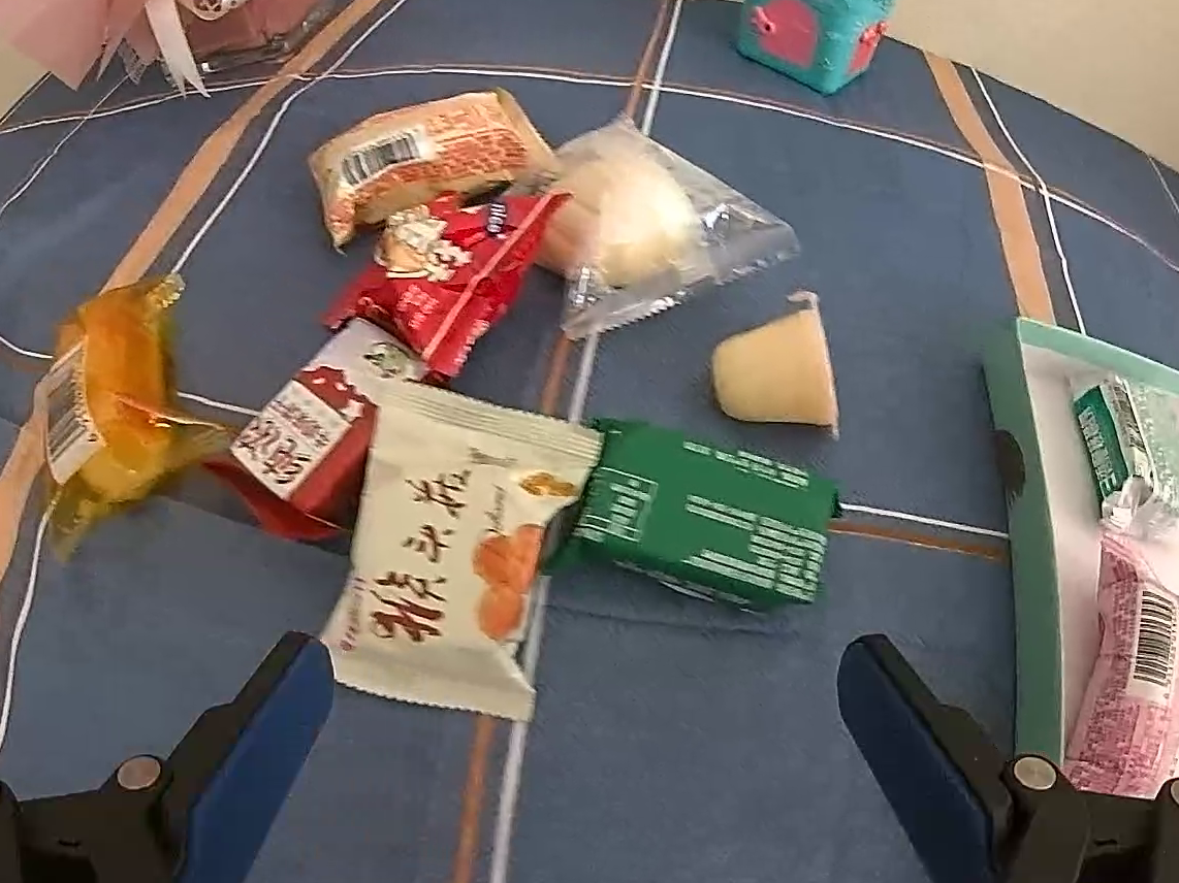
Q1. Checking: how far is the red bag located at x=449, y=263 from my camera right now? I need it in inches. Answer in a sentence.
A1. The range from the camera to the red bag located at x=449, y=263 is 7.5 in.

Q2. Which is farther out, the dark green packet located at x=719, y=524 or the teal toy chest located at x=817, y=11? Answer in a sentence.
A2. Comparing the dark green packet located at x=719, y=524 with the teal toy chest located at x=817, y=11, the object at greater depth is the teal toy chest.

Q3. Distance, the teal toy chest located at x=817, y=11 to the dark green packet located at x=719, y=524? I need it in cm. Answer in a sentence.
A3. The straight-line distance between the teal toy chest located at x=817, y=11 and the dark green packet located at x=719, y=524 is 29.4 cm.

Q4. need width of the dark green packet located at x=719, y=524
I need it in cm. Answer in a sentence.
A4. A gripper closing on the dark green packet located at x=719, y=524 needs an opening of about 4.1 cm.

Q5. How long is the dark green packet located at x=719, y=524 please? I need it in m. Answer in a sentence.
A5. The overall length of the dark green packet located at x=719, y=524 works out to 0.067 m.

